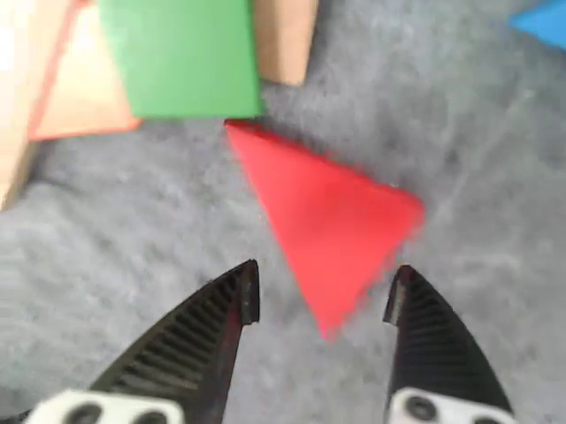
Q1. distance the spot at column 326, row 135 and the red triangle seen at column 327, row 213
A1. Approximately 2.6 centimeters.

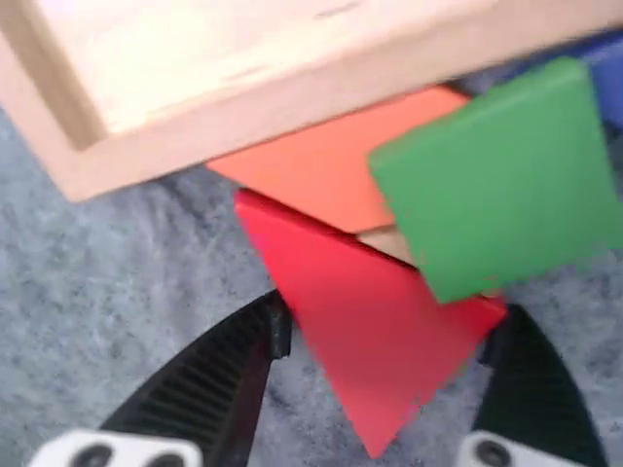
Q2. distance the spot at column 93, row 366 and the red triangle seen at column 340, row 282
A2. Approximately 8.6 centimeters.

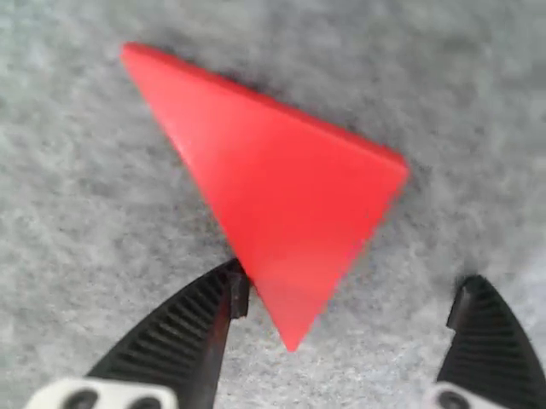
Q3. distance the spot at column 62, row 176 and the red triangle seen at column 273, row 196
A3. Approximately 6.1 centimeters.

